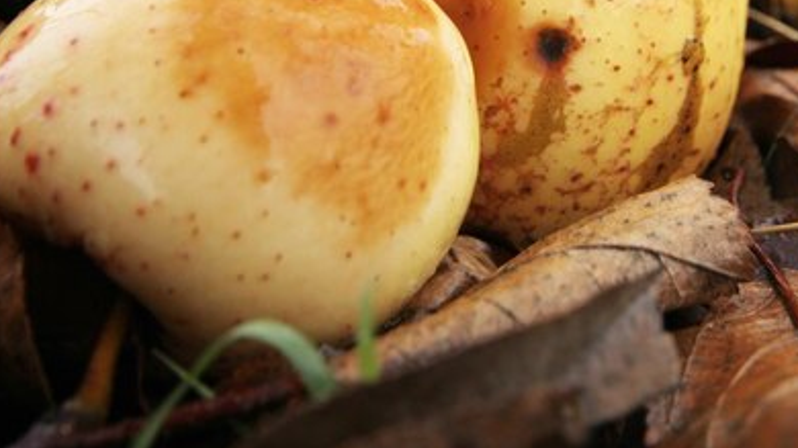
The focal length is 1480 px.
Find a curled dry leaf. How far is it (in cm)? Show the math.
Position in the image: (588, 269)
Opposite edges: (338, 363), (735, 215)
Span in pixels = sqrt((735 - 338)^2 + (363 - 215)^2) = 424 px
Physical span ≈ 5.7 cm
Depth = focal length * physical span / span in pixels = 1480 * 5.7 / 424 = 19.9 cm
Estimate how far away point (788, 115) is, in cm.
26.9
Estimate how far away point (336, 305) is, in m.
0.19
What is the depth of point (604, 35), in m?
0.22
